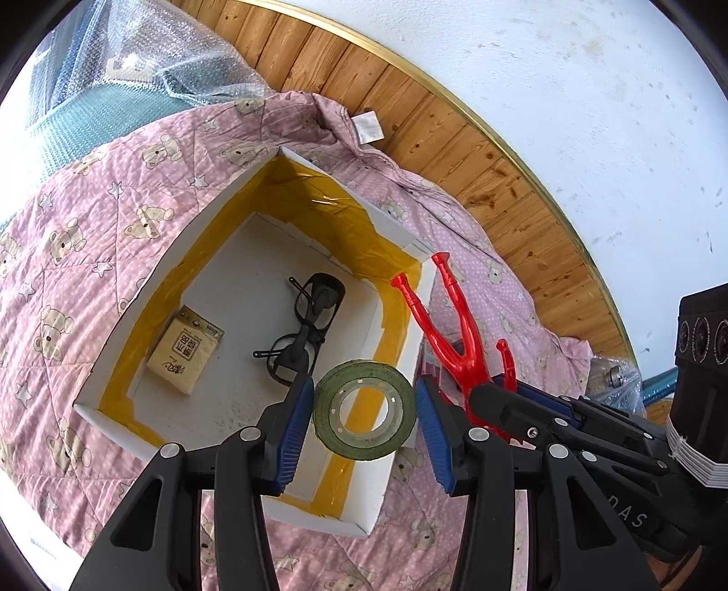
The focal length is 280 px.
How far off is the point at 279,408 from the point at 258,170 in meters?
0.25

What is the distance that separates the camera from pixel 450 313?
48.4 cm

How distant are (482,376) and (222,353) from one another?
0.25 meters

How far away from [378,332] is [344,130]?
39.2 centimetres

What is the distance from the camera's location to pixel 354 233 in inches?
13.23

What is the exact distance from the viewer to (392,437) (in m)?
0.12

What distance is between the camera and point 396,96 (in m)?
0.42

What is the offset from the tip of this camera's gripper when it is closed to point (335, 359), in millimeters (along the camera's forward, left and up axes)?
(205, 34, -28)

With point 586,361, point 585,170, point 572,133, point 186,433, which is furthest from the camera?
point 586,361

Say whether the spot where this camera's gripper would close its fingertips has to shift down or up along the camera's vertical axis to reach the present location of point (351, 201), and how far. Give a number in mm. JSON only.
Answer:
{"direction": "up", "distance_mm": 153}

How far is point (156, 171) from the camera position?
0.27 m

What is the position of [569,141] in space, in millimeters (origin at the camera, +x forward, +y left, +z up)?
(345, -382, 309)

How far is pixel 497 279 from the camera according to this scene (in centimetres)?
57.2

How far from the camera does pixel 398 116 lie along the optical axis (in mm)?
448

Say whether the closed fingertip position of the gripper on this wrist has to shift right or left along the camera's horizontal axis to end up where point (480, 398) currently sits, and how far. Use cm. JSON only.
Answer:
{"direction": "right", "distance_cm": 5.7}

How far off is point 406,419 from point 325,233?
0.28m

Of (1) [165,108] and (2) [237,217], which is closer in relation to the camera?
(2) [237,217]

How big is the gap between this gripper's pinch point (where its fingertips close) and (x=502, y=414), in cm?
6.9

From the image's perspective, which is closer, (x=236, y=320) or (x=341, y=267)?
(x=236, y=320)

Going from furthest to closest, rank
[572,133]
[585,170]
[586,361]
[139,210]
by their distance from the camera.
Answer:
[586,361]
[585,170]
[572,133]
[139,210]

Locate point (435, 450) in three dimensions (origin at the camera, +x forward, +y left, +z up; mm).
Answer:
(84, -24, -49)

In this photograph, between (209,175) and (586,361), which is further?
(586,361)

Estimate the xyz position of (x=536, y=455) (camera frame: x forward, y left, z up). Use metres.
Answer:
(0.068, -0.056, -0.048)

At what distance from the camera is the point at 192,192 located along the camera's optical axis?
30.5 cm

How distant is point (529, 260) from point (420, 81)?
1.507ft

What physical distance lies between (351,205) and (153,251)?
0.794ft

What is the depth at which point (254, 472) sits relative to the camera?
0.06 metres
